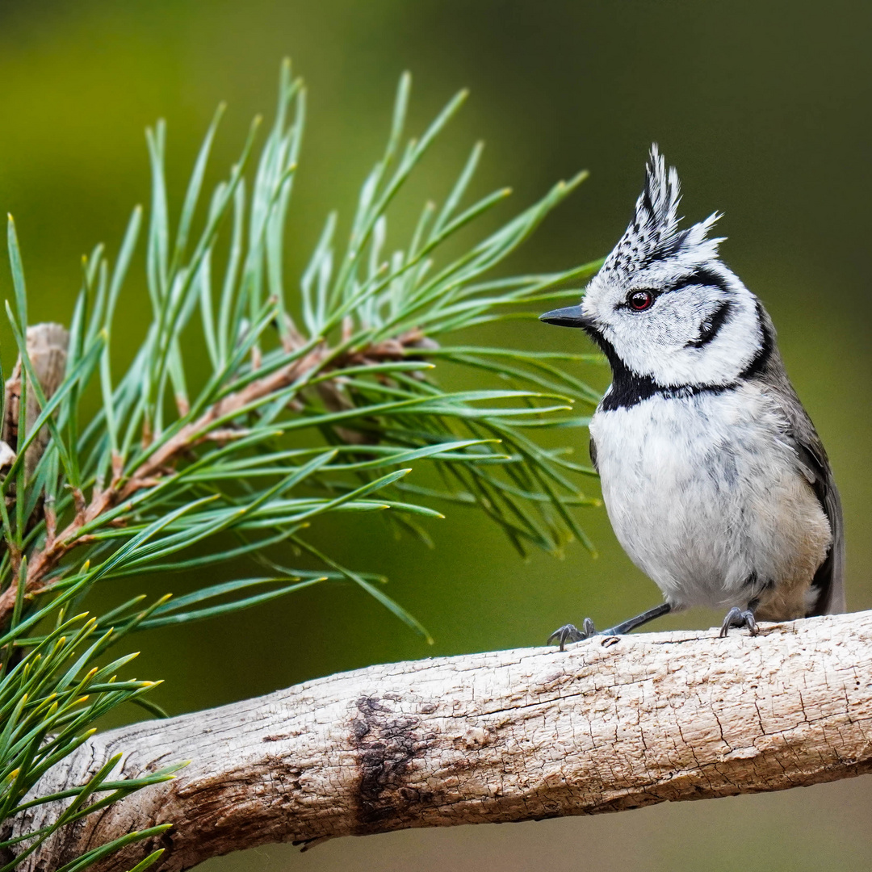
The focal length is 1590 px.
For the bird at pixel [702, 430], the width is 3.7 cm.
